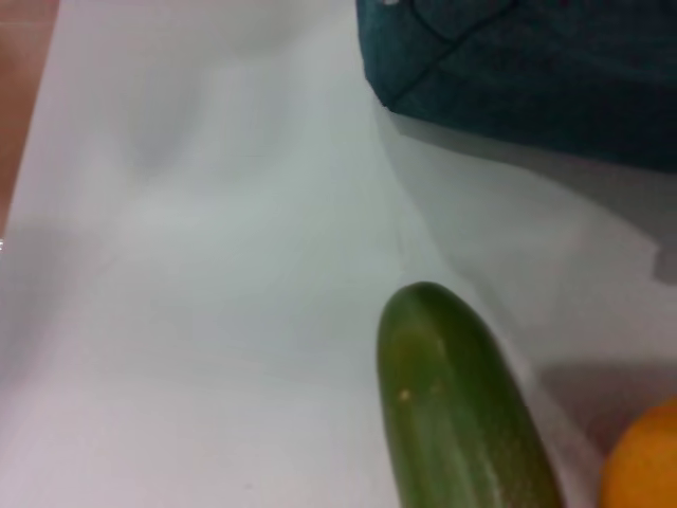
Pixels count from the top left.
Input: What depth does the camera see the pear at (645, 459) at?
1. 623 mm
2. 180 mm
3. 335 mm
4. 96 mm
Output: 2
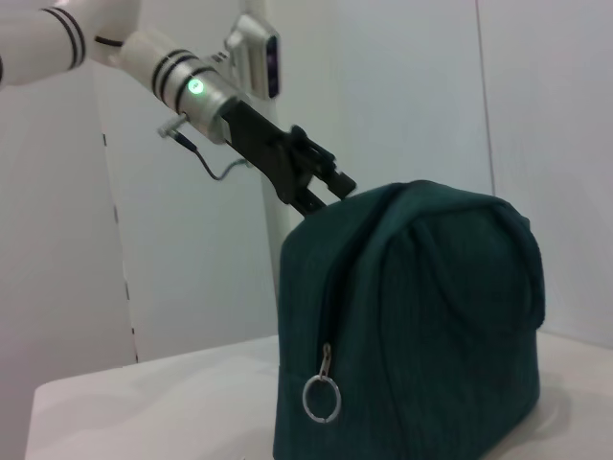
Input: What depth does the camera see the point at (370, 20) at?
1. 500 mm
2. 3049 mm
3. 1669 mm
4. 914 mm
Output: 4
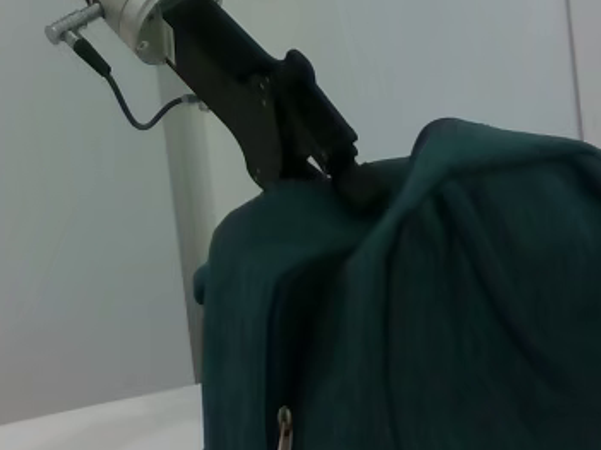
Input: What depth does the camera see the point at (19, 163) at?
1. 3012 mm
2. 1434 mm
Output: 2
